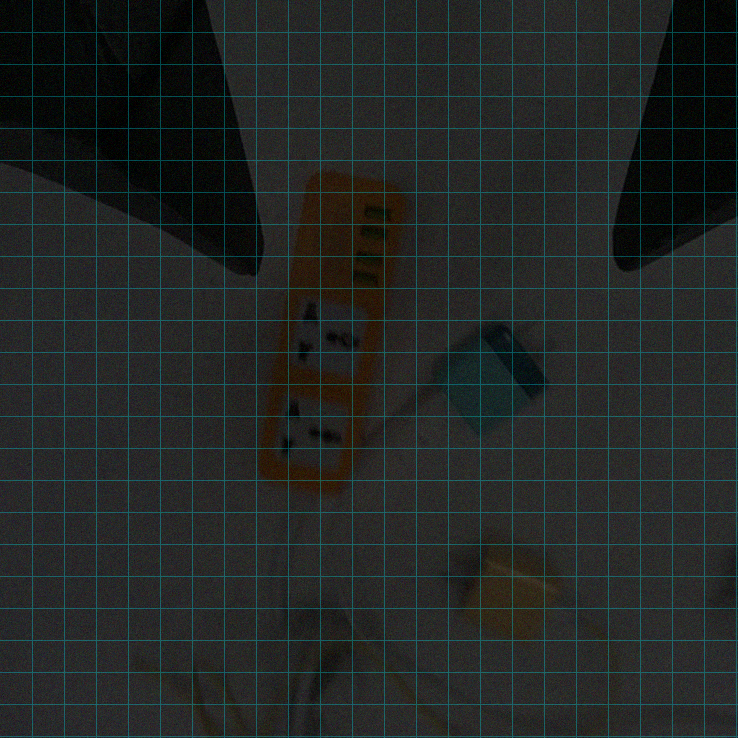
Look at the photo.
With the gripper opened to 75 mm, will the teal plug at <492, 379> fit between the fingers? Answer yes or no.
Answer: yes
